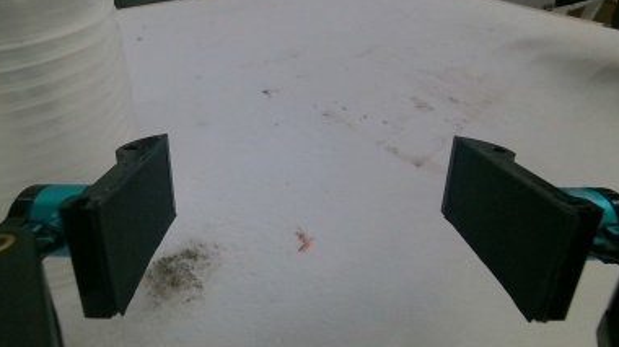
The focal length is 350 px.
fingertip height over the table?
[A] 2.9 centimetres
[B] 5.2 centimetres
B

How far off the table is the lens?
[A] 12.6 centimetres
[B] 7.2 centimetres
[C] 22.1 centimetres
A

